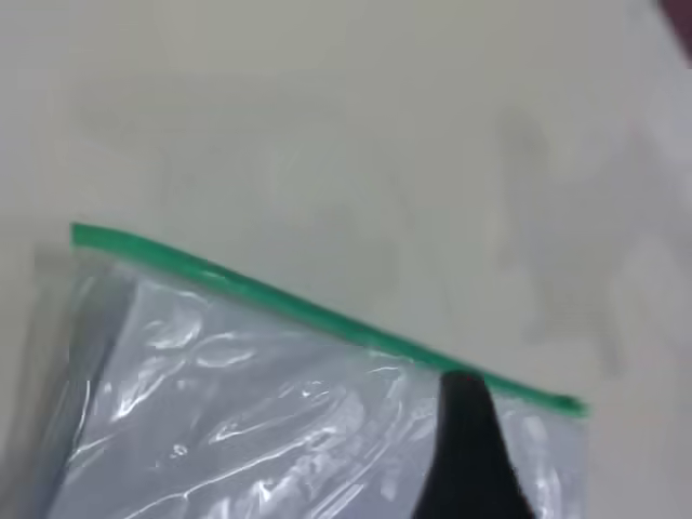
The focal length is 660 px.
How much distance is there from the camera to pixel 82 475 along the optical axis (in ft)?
0.796

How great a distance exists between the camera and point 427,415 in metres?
0.355

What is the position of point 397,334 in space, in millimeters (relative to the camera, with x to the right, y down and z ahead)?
(24, 36, 354)

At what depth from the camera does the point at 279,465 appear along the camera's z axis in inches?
11.54

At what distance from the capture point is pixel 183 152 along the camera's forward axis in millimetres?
303

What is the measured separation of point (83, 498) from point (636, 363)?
38.4 centimetres

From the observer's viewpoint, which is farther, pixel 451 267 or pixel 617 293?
pixel 617 293

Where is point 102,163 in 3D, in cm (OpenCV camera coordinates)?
(-10.4, -4.3, 27.8)

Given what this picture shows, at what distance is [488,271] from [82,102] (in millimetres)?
249

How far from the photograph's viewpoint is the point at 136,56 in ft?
0.984

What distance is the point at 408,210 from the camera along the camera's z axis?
0.385m

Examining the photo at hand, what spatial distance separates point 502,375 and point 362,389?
0.102 metres

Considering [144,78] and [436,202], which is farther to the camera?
[436,202]

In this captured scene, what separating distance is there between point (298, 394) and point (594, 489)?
21.9cm

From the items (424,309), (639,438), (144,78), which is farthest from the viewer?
(639,438)

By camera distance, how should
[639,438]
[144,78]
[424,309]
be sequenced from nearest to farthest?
1. [144,78]
2. [424,309]
3. [639,438]

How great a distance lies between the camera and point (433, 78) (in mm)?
428

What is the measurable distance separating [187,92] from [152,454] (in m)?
0.163

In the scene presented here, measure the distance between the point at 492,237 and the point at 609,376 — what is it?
13.3 cm

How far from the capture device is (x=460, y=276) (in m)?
0.396

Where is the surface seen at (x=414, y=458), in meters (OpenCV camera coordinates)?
(0.031, 0.099, 0.341)

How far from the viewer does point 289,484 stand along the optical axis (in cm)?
29.4

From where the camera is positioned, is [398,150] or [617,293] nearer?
[398,150]
